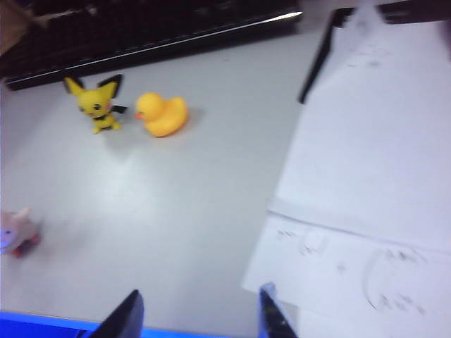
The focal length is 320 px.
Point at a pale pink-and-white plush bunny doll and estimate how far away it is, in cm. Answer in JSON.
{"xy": [17, 229], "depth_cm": 25.9}
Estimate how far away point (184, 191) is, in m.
0.29
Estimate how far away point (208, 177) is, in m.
0.29
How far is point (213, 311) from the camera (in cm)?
21.4
